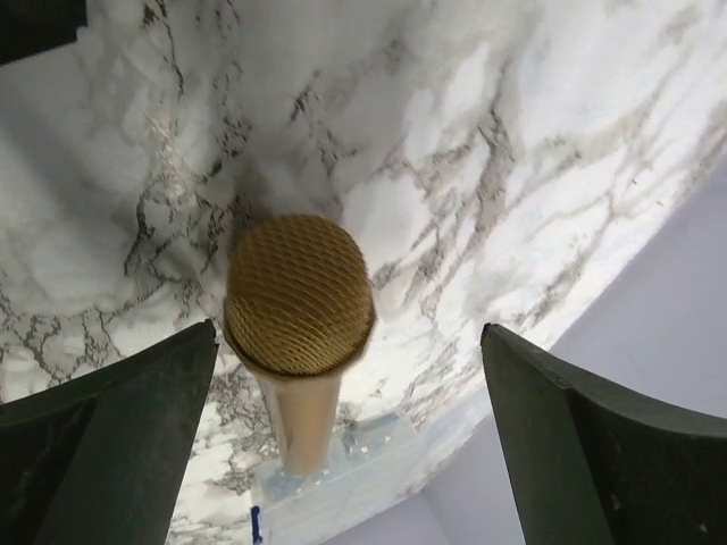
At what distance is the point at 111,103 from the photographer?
97 mm

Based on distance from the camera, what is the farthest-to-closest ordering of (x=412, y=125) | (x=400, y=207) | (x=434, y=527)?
(x=434, y=527) → (x=400, y=207) → (x=412, y=125)

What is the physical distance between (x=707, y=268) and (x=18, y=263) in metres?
0.396

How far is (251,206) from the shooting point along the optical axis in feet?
0.451

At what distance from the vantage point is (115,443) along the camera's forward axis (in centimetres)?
9.2

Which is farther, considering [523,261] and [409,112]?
[523,261]

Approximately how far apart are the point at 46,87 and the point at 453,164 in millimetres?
124

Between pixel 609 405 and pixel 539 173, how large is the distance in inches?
5.58

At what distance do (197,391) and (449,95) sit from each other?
12.0 cm

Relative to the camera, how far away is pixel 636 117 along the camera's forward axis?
199mm

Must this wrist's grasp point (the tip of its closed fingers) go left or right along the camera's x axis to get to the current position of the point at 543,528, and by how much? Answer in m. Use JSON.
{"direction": "right", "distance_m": 0.046}

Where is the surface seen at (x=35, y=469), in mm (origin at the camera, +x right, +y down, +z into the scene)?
(-53, 31, 70)

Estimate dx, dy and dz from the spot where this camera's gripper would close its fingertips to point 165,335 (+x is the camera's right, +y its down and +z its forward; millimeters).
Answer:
(-69, 3, 16)

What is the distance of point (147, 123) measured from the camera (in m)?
0.104

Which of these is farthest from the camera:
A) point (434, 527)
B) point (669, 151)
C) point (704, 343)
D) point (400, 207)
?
point (434, 527)

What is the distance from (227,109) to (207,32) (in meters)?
0.019

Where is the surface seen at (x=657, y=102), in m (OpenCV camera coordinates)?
(0.130, -0.078, 0.197)

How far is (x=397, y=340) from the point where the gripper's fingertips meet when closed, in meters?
0.118

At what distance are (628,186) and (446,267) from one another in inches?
4.77

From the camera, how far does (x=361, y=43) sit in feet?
0.371

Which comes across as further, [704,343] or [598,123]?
[704,343]

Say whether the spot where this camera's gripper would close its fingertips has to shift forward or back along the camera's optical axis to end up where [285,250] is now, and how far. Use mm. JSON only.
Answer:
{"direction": "back", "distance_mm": 27}

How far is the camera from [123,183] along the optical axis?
113mm

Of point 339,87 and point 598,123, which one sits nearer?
point 339,87

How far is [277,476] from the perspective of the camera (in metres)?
0.328

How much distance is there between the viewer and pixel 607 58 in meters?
0.160

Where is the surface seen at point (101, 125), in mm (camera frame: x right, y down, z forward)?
(-60, -35, 100)
